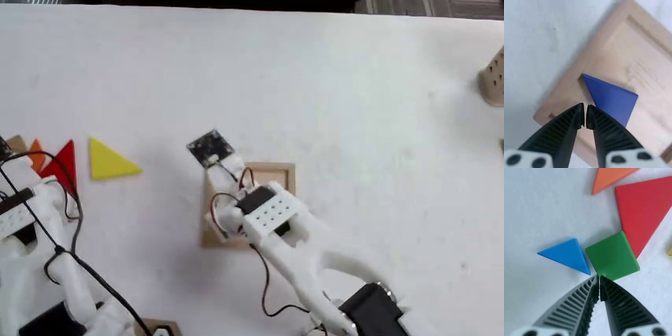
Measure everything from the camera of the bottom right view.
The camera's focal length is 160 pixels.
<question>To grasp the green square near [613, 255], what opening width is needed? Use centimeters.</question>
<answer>Approximately 3 cm.</answer>
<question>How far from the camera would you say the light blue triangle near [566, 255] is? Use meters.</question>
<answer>Somewhere near 0.13 m.</answer>
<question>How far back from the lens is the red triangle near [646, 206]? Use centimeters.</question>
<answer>It's 13 cm away.</answer>
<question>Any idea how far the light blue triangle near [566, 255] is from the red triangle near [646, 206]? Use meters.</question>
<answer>About 0.08 m.</answer>
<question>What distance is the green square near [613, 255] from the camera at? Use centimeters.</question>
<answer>13 cm or so.</answer>
